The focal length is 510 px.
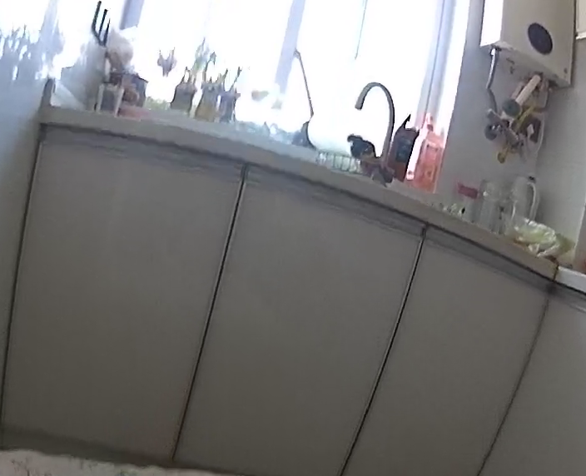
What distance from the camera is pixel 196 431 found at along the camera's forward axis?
102.9cm

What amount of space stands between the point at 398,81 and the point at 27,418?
1.602 meters

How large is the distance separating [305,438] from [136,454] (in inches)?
15.10

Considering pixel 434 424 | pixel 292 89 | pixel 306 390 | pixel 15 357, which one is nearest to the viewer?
pixel 15 357

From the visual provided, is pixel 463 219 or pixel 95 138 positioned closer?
pixel 95 138

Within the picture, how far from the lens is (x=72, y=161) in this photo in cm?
92.9

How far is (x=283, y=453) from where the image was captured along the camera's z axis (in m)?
1.083

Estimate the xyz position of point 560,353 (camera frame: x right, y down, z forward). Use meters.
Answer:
(0.661, 0.216, 1.113)

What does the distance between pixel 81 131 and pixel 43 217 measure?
0.187m

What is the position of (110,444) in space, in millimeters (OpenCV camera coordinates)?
(-390, 441, 988)

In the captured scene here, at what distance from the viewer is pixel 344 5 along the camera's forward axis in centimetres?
174.0

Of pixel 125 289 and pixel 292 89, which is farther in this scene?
pixel 292 89

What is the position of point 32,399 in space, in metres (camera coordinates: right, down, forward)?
(-0.547, 0.328, 0.943)

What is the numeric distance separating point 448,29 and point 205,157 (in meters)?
1.302

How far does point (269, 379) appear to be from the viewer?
1.056 metres

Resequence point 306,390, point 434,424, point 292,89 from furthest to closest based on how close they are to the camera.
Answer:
point 292,89, point 434,424, point 306,390

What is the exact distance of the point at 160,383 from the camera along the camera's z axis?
1002 millimetres

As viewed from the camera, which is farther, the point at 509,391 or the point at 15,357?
the point at 509,391

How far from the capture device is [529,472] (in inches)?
41.84

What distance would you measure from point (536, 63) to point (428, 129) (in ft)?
1.647

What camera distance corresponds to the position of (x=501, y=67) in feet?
5.592

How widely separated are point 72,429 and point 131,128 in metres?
0.648

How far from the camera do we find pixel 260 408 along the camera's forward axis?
1059 mm
